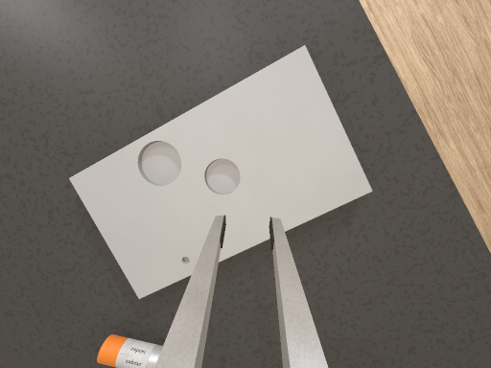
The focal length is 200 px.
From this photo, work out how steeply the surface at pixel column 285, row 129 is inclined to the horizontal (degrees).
0
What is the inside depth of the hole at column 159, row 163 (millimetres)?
5
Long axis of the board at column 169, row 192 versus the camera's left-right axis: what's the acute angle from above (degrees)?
27
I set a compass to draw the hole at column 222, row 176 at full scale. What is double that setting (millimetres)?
28
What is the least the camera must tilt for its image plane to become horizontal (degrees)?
7
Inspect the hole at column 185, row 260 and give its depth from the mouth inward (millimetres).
5
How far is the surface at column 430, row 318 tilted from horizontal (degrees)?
0
